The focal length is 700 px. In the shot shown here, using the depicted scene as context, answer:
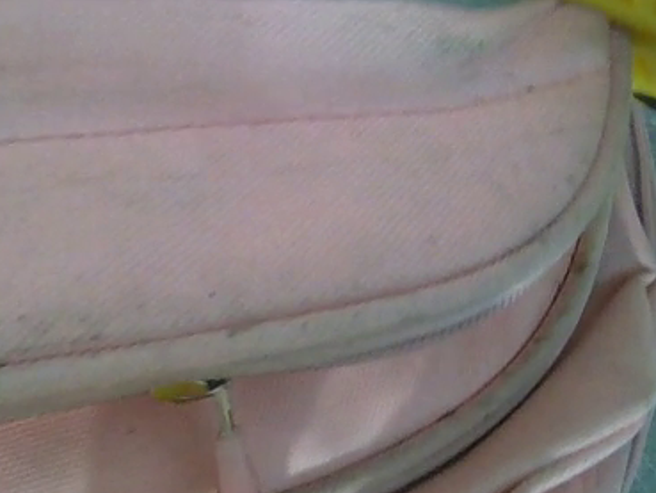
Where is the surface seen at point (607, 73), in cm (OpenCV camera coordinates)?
(4.3, -2.7, 11.6)

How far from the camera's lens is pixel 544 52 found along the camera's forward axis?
0.375 ft

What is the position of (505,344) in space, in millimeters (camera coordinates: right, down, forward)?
(31, 17, 125)

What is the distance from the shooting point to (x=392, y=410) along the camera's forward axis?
117 mm

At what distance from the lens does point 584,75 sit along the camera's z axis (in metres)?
0.116

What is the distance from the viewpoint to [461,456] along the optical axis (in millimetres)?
124

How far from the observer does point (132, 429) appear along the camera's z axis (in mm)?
104

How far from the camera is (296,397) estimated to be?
109 millimetres

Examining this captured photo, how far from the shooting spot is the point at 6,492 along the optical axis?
9.7 cm

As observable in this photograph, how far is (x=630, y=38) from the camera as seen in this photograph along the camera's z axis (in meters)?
0.117

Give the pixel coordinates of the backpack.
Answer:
(141, 225)
